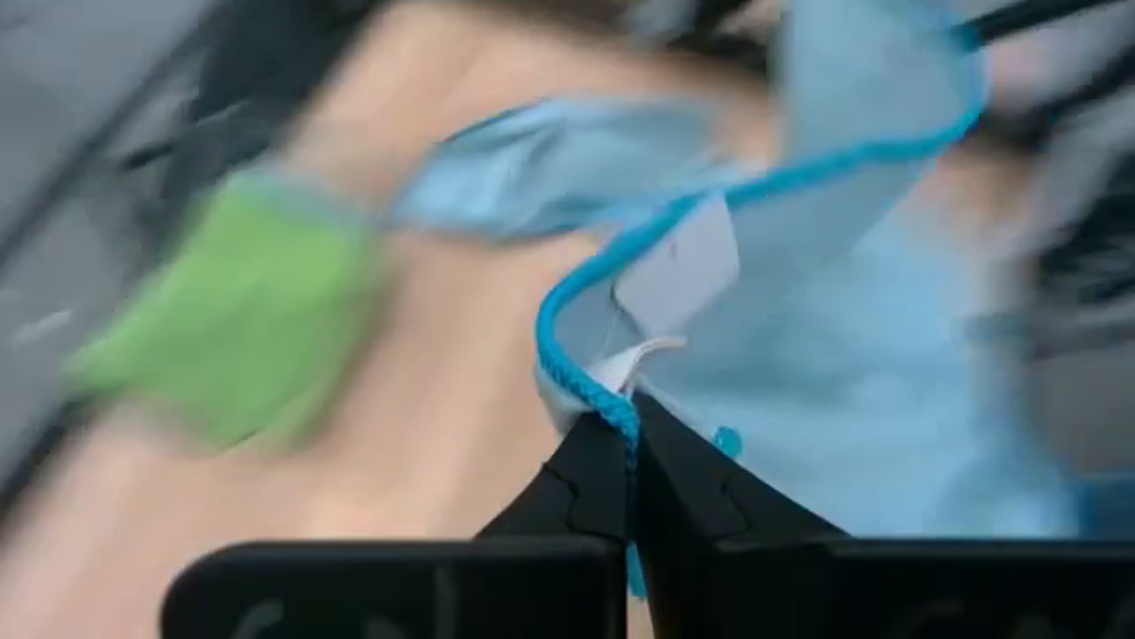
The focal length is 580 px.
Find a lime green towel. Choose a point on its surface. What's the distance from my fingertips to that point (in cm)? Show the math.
Where the fingertips would meet: pixel (625, 425), depth ~ 11.0 cm
Lime green towel: pixel (231, 343), depth ~ 43.7 cm
Forward = object depth - fingertip depth = 43.7 - 11.0 = 32.7 cm
Right of the fingertips ~ -27.1 cm
Down from the fingertips ~ -0.5 cm
Straight-line distance = sqrt(forward**2 + right**2 + down**2) = sqrt(32.7**2 + (-27.1)**2 + (-0.5)**2) = 42.5 cm
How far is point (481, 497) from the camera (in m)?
0.457
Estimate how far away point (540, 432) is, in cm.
47.9
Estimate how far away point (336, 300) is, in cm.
46.9
